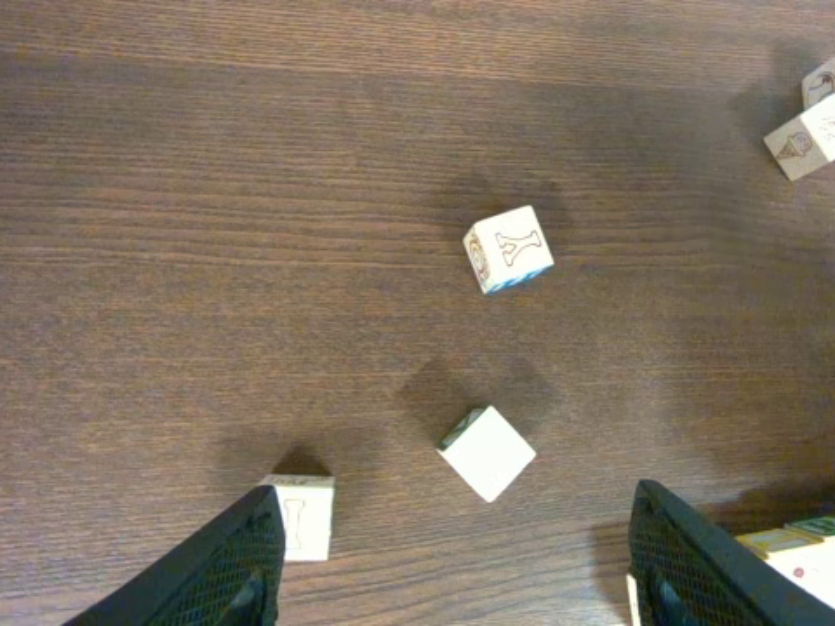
### How far forward along the approach axis does the blank-topped block at [484, 449] sit relative to the gripper's fingertips?
Approx. 124 mm.

### Does reaching the blank-topped block at [484, 449] mean moving the hand left or right?
Right.

